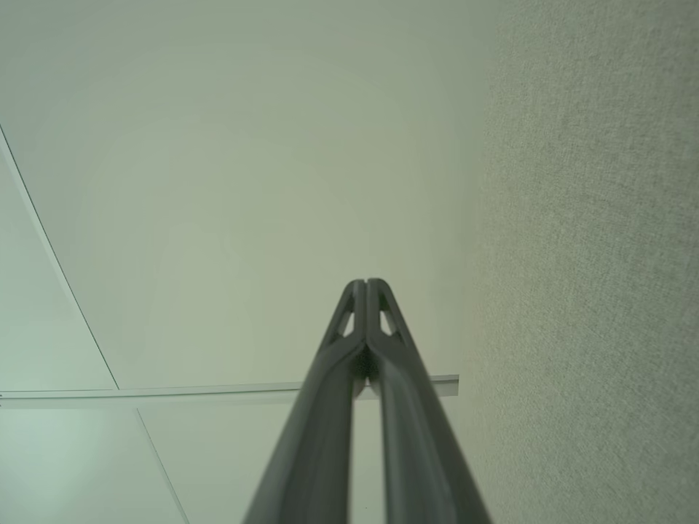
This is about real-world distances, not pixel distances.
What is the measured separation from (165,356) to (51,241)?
0.326 m

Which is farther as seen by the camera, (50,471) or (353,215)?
(50,471)

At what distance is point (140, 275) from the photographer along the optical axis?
71.8cm

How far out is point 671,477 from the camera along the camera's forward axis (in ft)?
0.491

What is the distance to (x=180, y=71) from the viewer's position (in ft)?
1.830

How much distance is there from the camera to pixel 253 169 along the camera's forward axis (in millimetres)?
616

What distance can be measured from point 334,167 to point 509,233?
1.229 ft

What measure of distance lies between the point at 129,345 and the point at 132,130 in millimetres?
459

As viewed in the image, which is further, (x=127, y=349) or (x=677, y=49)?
(x=127, y=349)

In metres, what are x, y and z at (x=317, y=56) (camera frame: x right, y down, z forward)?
(-0.047, -0.309, 0.536)

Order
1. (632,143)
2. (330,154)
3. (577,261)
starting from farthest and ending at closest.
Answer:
(330,154) → (577,261) → (632,143)

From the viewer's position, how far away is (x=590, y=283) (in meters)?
0.193

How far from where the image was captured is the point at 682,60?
0.134 meters

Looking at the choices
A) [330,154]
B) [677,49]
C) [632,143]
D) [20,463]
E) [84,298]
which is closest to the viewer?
[677,49]

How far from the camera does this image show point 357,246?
66.6 centimetres

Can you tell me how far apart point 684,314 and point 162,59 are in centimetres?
68.1

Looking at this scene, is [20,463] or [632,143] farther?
[20,463]

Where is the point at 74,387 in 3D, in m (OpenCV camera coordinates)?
(-0.659, 0.302, 0.856)

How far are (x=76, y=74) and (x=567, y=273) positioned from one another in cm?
76.3

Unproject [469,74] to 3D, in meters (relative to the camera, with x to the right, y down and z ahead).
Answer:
(0.183, -0.286, 0.540)

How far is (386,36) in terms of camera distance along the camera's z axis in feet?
1.706

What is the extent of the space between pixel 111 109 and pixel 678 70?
2.420 feet

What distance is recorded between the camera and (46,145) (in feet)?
2.077
